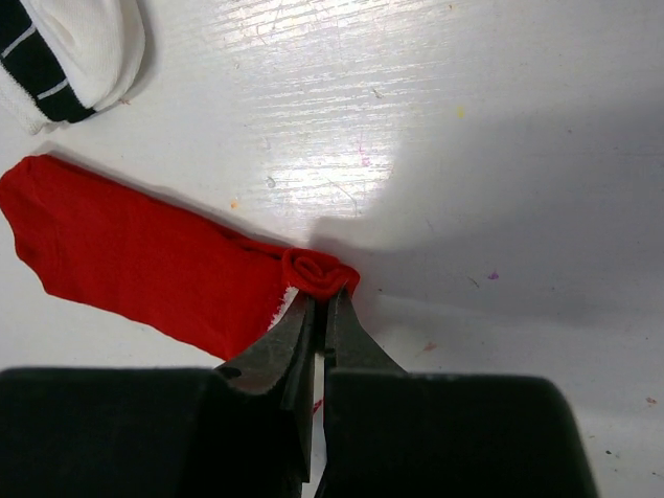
- 3D distance between the spot at [141, 254] and the spot at [353, 173] (centimetres): 11
- the spot at [370, 241] depth value (centimetres): 14
- more distant: the spot at [425, 55] or the spot at [634, 371]: spot at [634, 371]
- the spot at [141, 254] or the spot at [232, 92] in front: spot at [232, 92]
- the spot at [353, 173] camera distance (centimetres): 13
